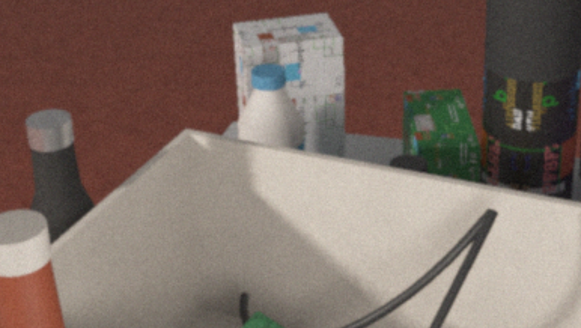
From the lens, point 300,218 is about 886mm away.
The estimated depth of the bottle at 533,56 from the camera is 972mm.
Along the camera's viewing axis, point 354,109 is 2914mm out.
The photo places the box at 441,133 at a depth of 1080mm.
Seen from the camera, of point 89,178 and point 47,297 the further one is point 89,178.
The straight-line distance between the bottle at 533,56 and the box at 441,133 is 141mm.
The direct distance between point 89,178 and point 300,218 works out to 1836mm.
